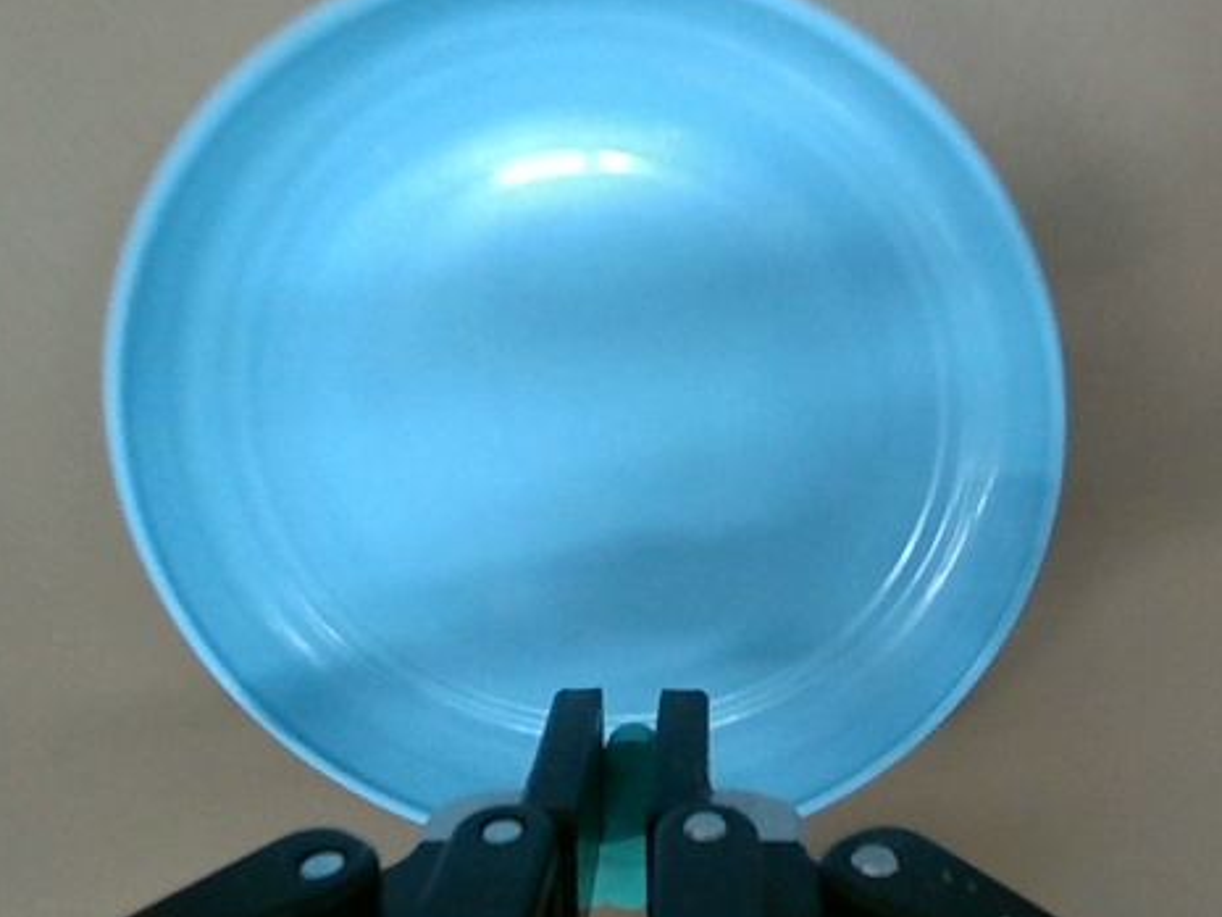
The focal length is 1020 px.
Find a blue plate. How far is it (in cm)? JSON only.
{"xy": [587, 332], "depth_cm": 22.2}
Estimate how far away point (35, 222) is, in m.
0.227
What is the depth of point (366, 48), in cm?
19.8
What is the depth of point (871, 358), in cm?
21.9
